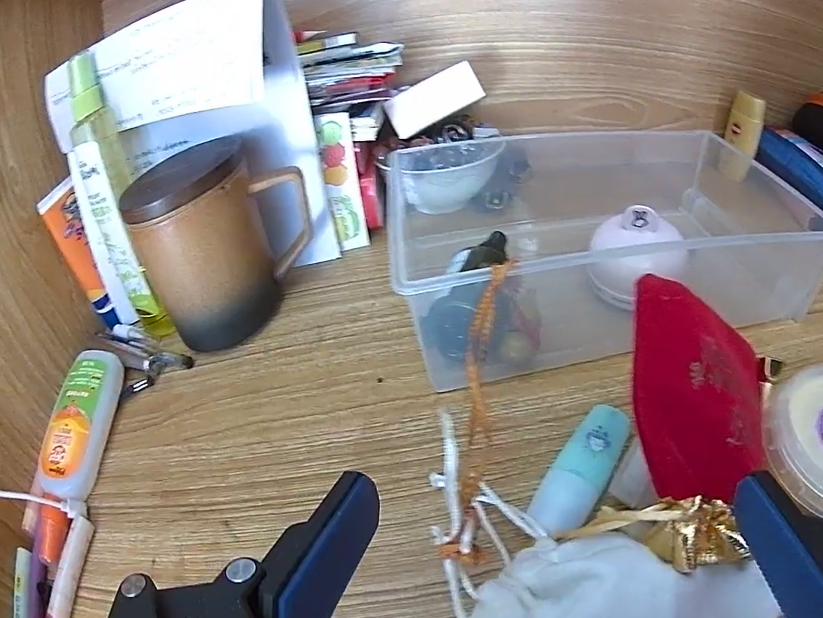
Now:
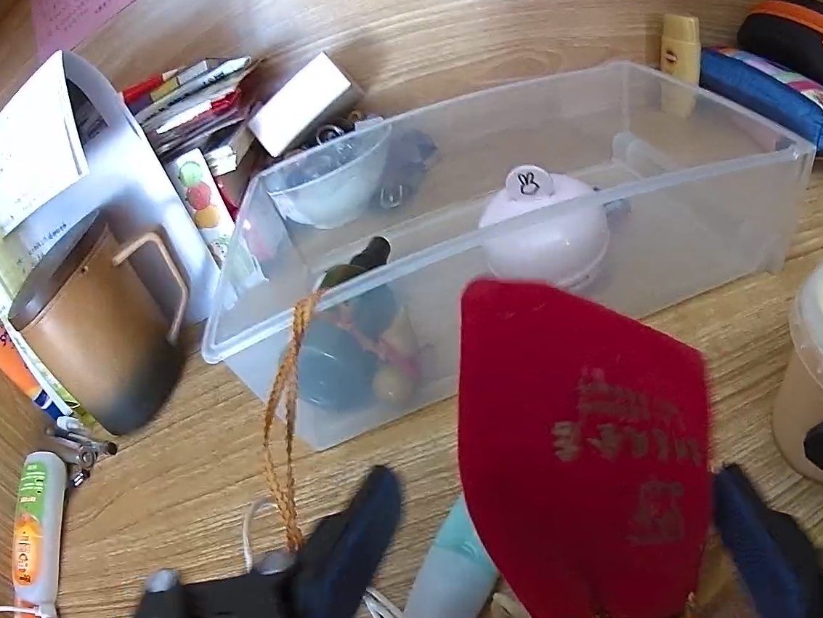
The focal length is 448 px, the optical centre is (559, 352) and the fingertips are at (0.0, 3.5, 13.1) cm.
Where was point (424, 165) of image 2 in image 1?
[519, 178]
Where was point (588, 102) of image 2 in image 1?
[663, 156]
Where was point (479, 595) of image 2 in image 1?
[587, 505]
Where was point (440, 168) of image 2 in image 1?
[533, 184]
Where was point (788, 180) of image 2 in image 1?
[820, 255]
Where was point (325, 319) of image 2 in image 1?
[501, 284]
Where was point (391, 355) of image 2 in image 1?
[523, 325]
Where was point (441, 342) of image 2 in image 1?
[555, 324]
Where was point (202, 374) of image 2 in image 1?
[305, 312]
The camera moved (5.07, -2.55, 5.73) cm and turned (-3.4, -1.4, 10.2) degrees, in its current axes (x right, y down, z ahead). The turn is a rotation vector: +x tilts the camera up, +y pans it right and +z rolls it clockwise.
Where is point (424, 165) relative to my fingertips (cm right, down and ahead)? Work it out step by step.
Same point in image 1: (519, 178)
Lens distortion: too large to triangulate
Depth by eye ≈ 26.0 cm
Right of the camera ≈ -8.6 cm
Down from the camera ≈ -11.9 cm
From the fingertips = (right, down, depth) − fingertips = (-8.6, -11.9, 26.0) − (0.0, 3.5, 13.1) = (-8.6, -15.4, 12.9) cm
Between the fingers? no
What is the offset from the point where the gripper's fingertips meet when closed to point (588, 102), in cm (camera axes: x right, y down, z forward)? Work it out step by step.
Same point in image 1: (663, 156)
Lens distortion: too large to triangulate
Depth by eye ≈ 27.4 cm
Right of the camera ≈ 2.0 cm
Down from the camera ≈ -17.1 cm
From the fingertips = (right, down, depth) − fingertips = (2.0, -17.1, 27.4) − (0.0, 3.5, 13.1) = (2.0, -20.6, 14.3) cm
Between the fingers? no
